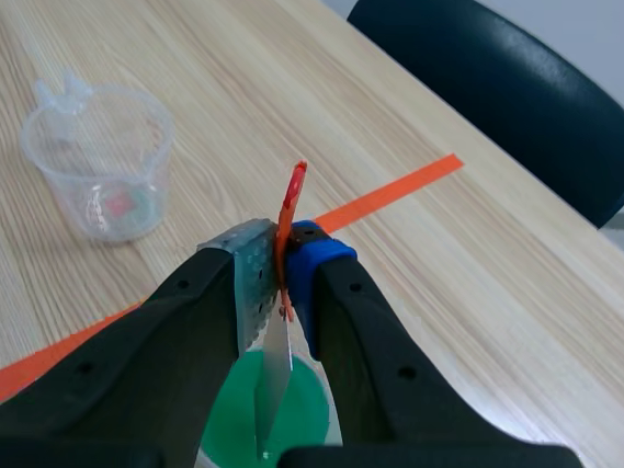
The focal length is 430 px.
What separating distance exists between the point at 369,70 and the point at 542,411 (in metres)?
0.41

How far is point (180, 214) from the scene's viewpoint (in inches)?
14.21

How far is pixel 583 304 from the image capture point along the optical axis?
1.217ft

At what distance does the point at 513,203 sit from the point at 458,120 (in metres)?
0.13

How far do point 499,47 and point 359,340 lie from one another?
0.55 meters

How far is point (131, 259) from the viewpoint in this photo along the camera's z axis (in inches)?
12.94

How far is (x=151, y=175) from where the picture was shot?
27.5cm

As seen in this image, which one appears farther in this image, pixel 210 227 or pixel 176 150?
pixel 176 150

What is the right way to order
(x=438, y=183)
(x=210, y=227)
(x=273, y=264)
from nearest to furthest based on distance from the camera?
(x=273, y=264), (x=210, y=227), (x=438, y=183)

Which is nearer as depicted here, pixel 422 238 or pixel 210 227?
pixel 210 227

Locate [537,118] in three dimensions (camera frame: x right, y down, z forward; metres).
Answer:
(0.261, -0.133, 0.483)

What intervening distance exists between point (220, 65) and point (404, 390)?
0.49m

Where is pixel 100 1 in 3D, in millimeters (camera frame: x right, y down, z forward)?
(-262, -288, 527)

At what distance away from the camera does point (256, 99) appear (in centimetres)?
46.4

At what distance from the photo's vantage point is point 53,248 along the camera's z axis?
12.76 inches

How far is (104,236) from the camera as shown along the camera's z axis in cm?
32.0

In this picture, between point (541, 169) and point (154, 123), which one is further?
point (541, 169)

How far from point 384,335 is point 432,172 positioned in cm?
39.0

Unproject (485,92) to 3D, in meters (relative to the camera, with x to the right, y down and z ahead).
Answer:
(0.213, -0.174, 0.517)

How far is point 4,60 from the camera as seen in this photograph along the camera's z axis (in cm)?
43.7

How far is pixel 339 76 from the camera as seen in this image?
515mm

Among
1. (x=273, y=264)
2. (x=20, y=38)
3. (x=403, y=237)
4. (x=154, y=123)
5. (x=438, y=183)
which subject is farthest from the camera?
(x=20, y=38)

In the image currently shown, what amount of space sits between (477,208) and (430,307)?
13.1 cm
